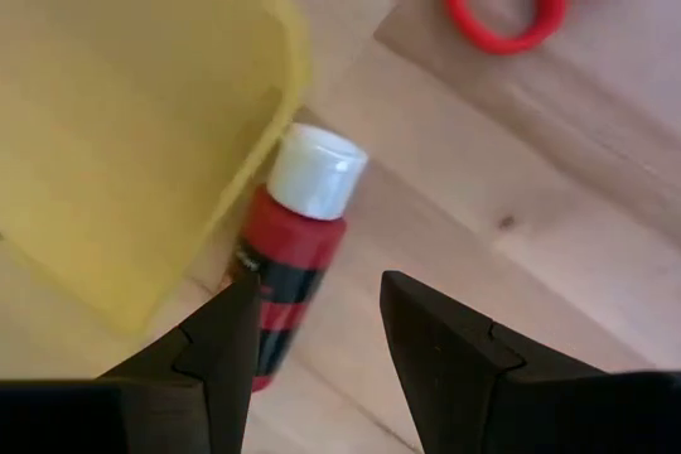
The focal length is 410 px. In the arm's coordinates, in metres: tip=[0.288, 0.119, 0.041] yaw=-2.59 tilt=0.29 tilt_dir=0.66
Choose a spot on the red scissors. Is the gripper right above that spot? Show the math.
Red scissors: pixel (503, 46)
Where the gripper would land: (357, 224)
Error right in the image ≈ 0.040 m
Error up in the image ≈ 0.063 m
Image right, in the arm's axes = (cos(yaw), sin(yaw)) = (cos(-2.59), sin(-2.59)) = (-0.852, -0.524)
Image up, in the arm's axes = (-sin(yaw), cos(yaw)) = (0.524, -0.852)
Move = error right × image right + error up × image up = 0.040 × (-0.852, -0.524) + 0.063 × (0.524, -0.852) = (-0.001, -0.075) m
Goal = tip + move = (0.288, 0.119) + (-0.001, -0.075) = (0.287, 0.044) m
Length of the move = √((-0.001)² + (-0.075)²) = 0.075 m
Lined up (within 0.02 m)? 0.075 ≥ 0.02, so no
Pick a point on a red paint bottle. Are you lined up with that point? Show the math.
Red paint bottle: pixel (294, 228)
Where the gripper would land: (357, 224)
Error right in the image ≈ -0.018 m
Error up in the image ≈ 0.007 m
Image right, in the arm's axes = (cos(yaw), sin(yaw)) = (cos(-2.59), sin(-2.59)) = (-0.852, -0.524)
Image up, in the arm's axes = (-sin(yaw), cos(yaw)) = (0.524, -0.852)
Move = error right × image right + error up × image up = -0.018 × (-0.852, -0.524) + 0.007 × (0.524, -0.852) = (0.019, 0.003) m
Goal = tip + move = (0.288, 0.119) + (0.019, 0.003) = (0.307, 0.122) m
Length of the move = √(0.019² + 0.003²) = 0.019 m
Lined up (within 0.02 m)? 0.019 < 0.02, so yes
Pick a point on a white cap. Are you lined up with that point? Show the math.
White cap: pixel (319, 165)
Where the gripper would land: (357, 224)
Error right in the image ≈ -0.012 m
Error up in the image ≈ 0.027 m
Image right, in the arm's axes = (cos(yaw), sin(yaw)) = (cos(-2.59), sin(-2.59)) = (-0.852, -0.524)
Image up, in the arm's axes = (-sin(yaw), cos(yaw)) = (0.524, -0.852)
Move = error right × image right + error up × image up = -0.012 × (-0.852, -0.524) + 0.027 × (0.524, -0.852) = (0.024, -0.017) m
Goal = tip + move = (0.288, 0.119) + (0.024, -0.017) = (0.312, 0.102) m
Length of the move = √(0.024² + (-0.017)²) = 0.029 m
Lined up (within 0.02 m)? 0.029 ≥ 0.02, so no
